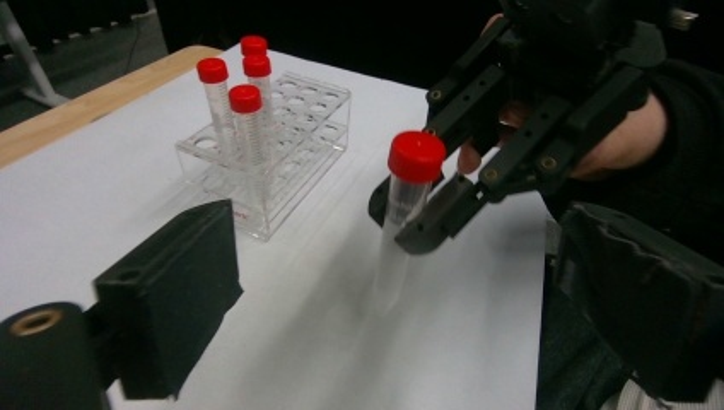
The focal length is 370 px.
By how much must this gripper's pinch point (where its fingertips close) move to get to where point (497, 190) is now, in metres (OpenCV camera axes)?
(0.047, -0.014, 0.041)

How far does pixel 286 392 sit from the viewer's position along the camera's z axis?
9.13 inches

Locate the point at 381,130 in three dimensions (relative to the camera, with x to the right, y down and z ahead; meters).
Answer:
(0.024, -0.092, 0.456)

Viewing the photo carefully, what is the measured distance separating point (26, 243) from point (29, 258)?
0.062 ft

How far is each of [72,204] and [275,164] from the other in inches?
7.90

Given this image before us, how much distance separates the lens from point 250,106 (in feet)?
0.799

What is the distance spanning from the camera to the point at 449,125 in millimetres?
175

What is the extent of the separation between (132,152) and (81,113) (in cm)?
15.2

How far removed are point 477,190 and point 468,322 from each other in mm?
152

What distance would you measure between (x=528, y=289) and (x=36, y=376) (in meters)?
0.311

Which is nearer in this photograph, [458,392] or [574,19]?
[574,19]

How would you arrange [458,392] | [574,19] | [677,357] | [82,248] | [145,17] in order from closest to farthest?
[677,357]
[574,19]
[458,392]
[82,248]
[145,17]

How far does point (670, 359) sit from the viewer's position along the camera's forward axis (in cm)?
6.3

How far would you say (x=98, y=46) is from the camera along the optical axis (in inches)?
76.72

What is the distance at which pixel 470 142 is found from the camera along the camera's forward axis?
0.199 m

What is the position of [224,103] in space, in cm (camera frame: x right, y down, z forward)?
(-10.7, -7.9, 28.7)

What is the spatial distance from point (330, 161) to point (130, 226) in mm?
198

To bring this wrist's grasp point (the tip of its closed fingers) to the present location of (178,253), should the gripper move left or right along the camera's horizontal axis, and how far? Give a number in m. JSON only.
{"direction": "left", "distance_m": 0.047}

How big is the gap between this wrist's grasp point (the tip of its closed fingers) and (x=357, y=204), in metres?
0.247

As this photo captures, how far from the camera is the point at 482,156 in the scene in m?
0.208

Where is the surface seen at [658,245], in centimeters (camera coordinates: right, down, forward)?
(5.5, 0.7, 6.9)

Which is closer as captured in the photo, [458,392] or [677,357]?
[677,357]

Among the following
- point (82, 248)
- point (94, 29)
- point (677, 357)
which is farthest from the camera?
point (94, 29)

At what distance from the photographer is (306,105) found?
0.350 meters

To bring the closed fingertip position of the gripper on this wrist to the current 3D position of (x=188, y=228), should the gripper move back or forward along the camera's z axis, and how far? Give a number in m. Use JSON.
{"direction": "back", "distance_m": 0.031}

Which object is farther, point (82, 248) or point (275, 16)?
point (275, 16)

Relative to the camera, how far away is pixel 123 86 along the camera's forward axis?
1.711 ft
